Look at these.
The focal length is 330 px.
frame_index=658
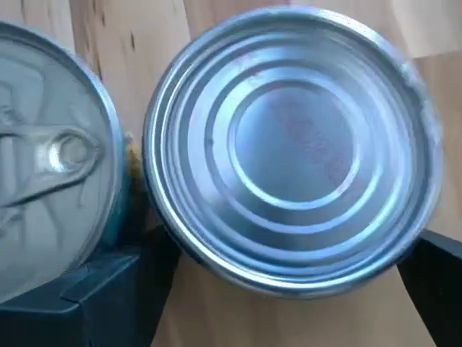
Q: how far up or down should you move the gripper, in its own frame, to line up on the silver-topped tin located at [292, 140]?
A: up: 35 mm
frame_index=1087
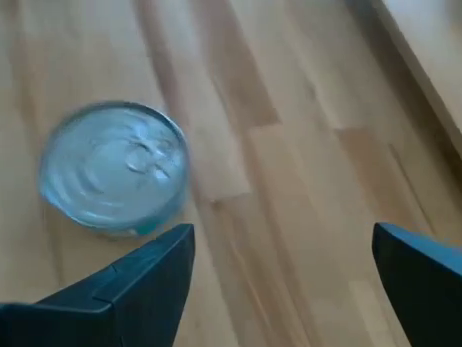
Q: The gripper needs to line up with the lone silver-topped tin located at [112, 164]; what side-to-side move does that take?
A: left: 101 mm
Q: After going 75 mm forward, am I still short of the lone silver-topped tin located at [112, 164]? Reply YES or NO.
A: YES
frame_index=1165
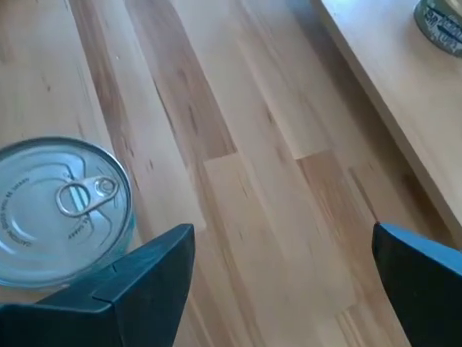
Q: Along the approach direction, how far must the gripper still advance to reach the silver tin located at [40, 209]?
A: approx. 61 mm
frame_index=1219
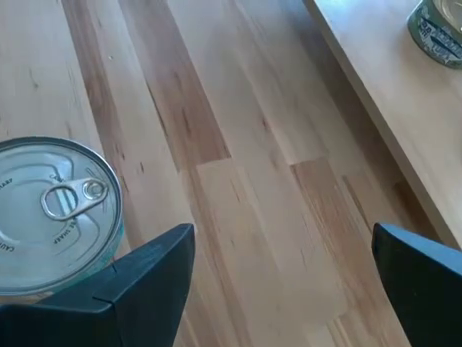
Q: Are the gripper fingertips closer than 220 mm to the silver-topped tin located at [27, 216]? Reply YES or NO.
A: YES
